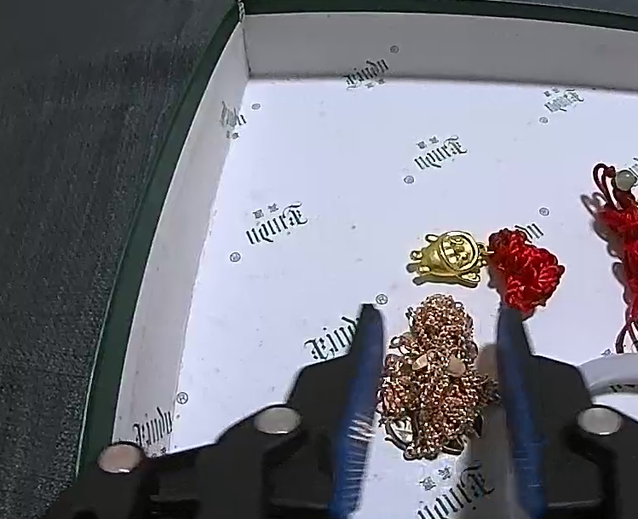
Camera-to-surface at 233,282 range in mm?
148mm
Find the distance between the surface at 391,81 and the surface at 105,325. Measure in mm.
138mm
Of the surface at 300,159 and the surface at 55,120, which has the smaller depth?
The surface at 300,159
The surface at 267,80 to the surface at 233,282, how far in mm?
89mm
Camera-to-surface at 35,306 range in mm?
150mm
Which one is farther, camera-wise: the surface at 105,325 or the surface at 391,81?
The surface at 391,81
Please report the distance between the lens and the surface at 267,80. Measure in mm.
196mm
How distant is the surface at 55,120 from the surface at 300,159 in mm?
114mm
